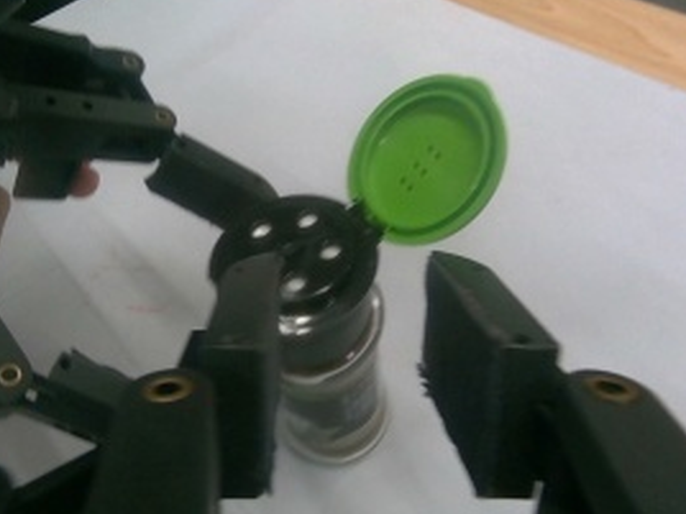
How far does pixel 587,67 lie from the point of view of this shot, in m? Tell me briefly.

Seen from the camera, pixel 587,67 lies at a depth of 0.321 metres.

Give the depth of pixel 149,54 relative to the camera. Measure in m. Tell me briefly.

Pixel 149,54 lies at roughly 0.372 metres from the camera.

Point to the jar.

339,374

